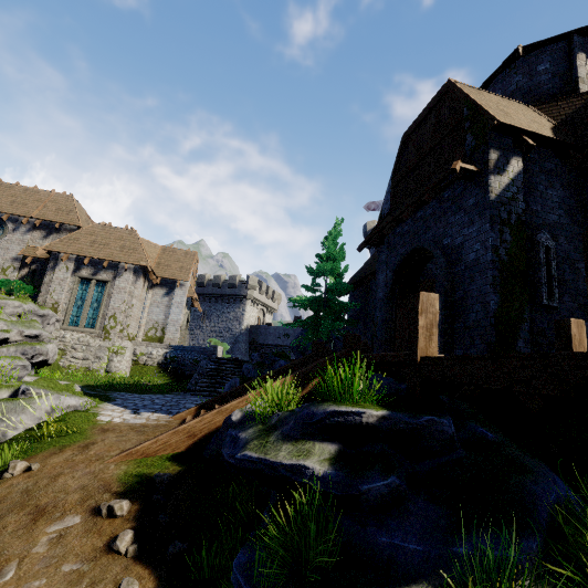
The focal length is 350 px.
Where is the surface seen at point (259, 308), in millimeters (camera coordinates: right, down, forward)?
(-5146, 2190, 53990)

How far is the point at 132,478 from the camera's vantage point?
21.1 ft

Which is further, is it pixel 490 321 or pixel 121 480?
pixel 490 321

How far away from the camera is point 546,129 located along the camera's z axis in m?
9.16

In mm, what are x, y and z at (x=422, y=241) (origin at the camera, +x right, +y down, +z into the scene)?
(3902, -1593, 10424)

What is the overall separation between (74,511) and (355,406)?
471 cm

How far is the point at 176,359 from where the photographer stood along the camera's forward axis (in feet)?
84.1

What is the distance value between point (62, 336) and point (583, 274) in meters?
27.9

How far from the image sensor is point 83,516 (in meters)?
5.66

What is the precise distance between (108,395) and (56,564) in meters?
9.97

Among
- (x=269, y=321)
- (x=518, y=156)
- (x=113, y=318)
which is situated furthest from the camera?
(x=269, y=321)

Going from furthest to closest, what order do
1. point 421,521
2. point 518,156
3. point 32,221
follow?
point 32,221 > point 518,156 > point 421,521

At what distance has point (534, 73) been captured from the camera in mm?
11979

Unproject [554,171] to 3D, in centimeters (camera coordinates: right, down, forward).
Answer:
(694, -326, 893)

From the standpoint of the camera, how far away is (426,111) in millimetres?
11917

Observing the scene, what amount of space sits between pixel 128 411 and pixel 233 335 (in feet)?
130

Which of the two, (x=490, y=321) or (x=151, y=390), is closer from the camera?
(x=490, y=321)

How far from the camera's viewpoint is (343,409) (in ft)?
14.9

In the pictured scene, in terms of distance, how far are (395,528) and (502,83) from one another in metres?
15.9

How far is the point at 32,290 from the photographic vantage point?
25318 millimetres

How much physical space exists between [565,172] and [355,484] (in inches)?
391

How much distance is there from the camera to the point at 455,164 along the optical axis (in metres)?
8.18

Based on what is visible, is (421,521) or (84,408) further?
(84,408)
